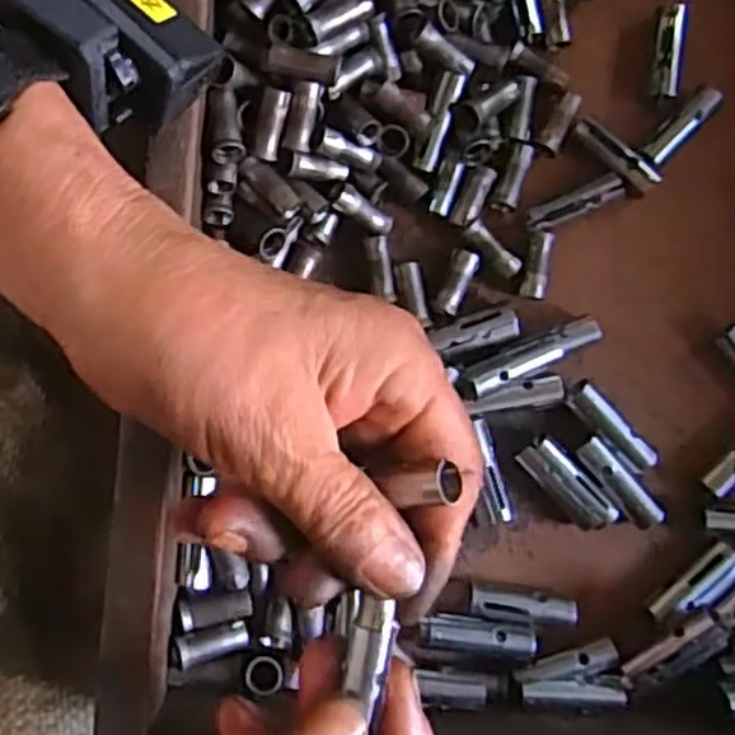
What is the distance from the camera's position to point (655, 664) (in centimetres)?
31.4

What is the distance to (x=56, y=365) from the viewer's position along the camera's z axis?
31.9 cm

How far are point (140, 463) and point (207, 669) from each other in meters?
0.082

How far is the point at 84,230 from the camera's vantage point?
207 millimetres

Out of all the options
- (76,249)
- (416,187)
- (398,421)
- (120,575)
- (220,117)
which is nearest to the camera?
(76,249)

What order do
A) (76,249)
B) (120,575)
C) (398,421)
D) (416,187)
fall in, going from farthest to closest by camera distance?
(416,187)
(120,575)
(398,421)
(76,249)

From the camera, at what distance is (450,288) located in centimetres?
32.2

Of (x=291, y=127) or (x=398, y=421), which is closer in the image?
(x=398, y=421)

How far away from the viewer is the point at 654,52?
33.5 centimetres

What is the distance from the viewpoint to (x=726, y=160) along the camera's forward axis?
339mm

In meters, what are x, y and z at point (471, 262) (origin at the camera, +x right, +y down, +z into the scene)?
(0.038, -0.039, 0.321)

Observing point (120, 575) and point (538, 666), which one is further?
point (538, 666)

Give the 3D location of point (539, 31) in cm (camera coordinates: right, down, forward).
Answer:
(6.6, -12.8, 32.8)

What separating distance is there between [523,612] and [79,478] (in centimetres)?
16.8

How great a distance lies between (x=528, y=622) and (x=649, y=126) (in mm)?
187

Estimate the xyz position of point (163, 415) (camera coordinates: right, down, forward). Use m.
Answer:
(-0.049, 0.011, 0.209)

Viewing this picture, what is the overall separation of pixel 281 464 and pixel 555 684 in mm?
161

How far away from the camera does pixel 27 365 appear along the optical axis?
31.7 cm

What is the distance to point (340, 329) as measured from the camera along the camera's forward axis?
0.718ft

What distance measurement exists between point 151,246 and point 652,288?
20.5 centimetres

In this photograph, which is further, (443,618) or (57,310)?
(443,618)

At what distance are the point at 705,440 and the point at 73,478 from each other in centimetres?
23.5

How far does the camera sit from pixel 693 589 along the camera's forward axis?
1.062 ft
